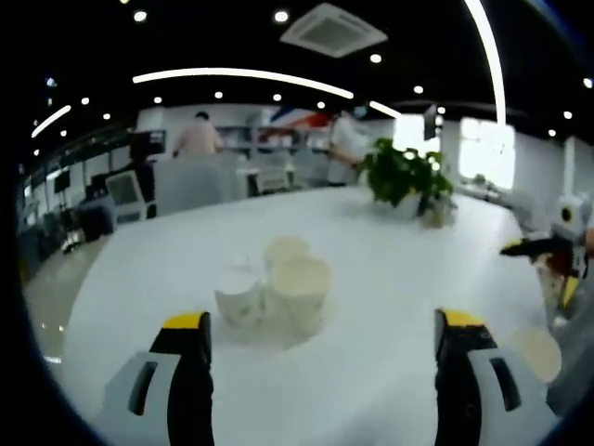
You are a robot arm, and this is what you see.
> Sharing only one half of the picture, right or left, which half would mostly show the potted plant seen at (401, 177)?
Right
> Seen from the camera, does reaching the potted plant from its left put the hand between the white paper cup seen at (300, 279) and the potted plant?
Yes
